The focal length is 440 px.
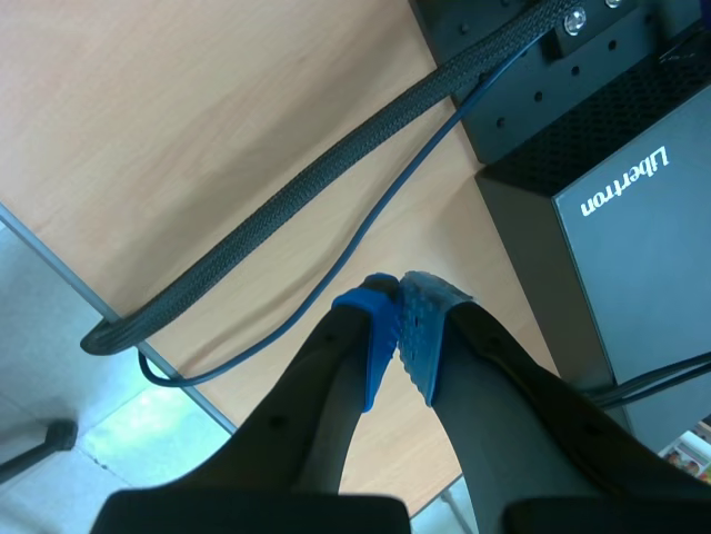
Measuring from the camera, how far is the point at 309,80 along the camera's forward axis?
241 mm

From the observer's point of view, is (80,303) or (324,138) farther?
(80,303)

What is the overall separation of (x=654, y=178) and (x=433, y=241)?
0.430ft

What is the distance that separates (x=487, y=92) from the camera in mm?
266

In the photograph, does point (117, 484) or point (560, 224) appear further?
point (117, 484)

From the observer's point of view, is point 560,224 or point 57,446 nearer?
point 560,224

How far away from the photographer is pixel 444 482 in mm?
391

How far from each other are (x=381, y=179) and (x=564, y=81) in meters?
0.135

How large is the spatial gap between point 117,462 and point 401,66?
1.209 m

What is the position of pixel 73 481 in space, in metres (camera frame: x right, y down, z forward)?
(-0.711, 0.512, 1.076)

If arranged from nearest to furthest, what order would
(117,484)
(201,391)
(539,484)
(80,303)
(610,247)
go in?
(539,484), (610,247), (201,391), (80,303), (117,484)

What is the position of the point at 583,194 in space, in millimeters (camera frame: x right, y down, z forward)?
(117, -42, 226)

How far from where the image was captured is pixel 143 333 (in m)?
0.241

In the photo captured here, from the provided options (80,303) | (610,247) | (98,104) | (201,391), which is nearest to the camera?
(98,104)

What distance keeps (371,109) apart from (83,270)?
186mm

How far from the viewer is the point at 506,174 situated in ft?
0.870

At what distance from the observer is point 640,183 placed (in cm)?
23.5

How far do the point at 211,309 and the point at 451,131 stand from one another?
0.611 feet

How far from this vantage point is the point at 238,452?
6.2 cm

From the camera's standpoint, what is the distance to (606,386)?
0.302 metres

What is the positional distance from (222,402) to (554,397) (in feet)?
0.859

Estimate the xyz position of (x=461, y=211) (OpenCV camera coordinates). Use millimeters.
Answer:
(70, -43, 297)

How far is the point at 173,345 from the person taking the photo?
26.9cm
